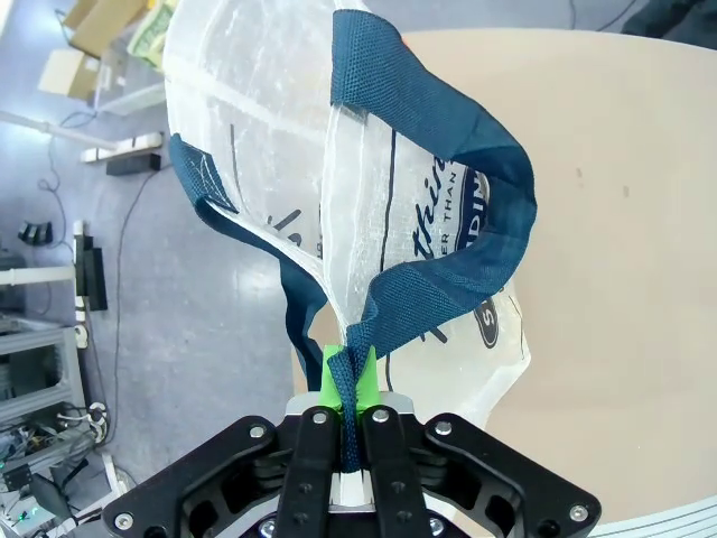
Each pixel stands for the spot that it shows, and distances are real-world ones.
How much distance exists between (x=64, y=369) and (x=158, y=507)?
1.877 meters

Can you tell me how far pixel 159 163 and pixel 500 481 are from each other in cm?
157.4

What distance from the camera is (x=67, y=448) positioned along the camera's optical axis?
1389mm

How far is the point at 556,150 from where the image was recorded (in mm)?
370

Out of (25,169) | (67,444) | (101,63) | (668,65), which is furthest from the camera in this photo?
(25,169)

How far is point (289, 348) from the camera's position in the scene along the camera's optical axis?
51.41 inches

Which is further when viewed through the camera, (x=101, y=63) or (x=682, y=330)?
(x=101, y=63)

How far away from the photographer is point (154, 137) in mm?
1351

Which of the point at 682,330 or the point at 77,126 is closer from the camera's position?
the point at 682,330

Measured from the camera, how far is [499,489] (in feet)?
0.278

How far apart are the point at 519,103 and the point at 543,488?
39.2cm

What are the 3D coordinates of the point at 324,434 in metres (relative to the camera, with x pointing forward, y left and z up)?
(0.101, 0.009, -0.042)

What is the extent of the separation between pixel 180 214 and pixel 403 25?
1009 mm

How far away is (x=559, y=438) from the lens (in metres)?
0.392

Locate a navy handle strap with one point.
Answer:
[447, 269]

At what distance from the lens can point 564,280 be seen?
380 mm

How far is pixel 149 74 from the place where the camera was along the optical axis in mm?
1286

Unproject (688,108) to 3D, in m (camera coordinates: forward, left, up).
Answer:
(0.326, -0.379, 0.191)
